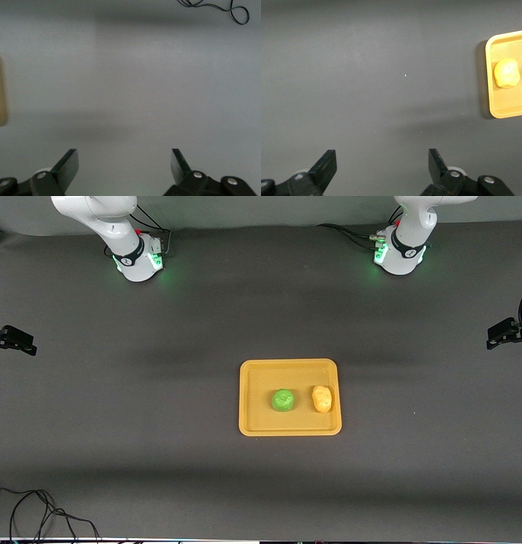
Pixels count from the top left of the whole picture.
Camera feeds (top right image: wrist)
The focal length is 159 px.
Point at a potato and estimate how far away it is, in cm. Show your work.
Pixel: (507, 72)
Edges: (503, 58), (509, 87)
Size in the image = √((509 − 503)² + (87 − 58)²) = 30 px
Physical size ≈ 8.9 cm
Depth = focal length × physical size ÷ size in the image = 159 × 8.9 ÷ 30 = 47.2 cm
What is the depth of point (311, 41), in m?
0.506
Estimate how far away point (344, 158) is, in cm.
56.8
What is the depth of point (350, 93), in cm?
53.1
